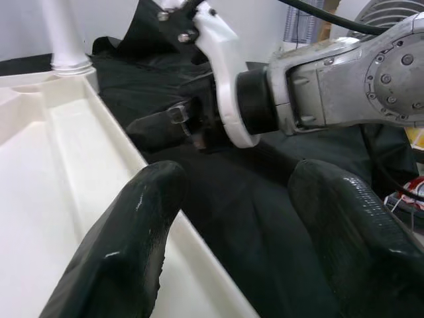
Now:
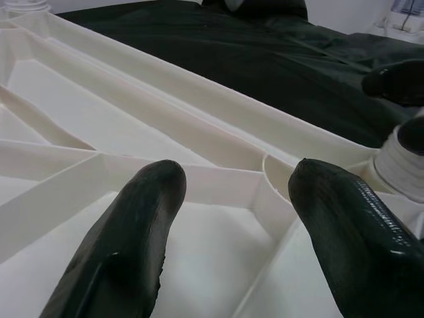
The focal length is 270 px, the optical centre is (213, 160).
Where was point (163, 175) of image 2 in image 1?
on the gripper
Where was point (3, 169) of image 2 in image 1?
out of view
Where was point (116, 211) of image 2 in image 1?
on the gripper
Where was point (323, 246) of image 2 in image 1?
on the gripper
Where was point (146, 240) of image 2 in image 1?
on the gripper
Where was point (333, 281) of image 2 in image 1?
on the gripper
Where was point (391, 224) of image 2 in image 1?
on the gripper
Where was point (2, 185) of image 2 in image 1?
out of view
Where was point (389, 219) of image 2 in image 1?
on the gripper
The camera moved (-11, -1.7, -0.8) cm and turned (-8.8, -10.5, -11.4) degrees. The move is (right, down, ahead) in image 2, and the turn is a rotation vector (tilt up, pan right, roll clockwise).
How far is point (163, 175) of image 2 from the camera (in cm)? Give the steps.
In image 1: it moves with the camera, so can't triangulate
Estimated depth ~ 8.6 cm
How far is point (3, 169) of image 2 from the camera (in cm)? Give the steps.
In image 1: out of view, so can't triangulate
Estimated depth ~ 16.7 cm
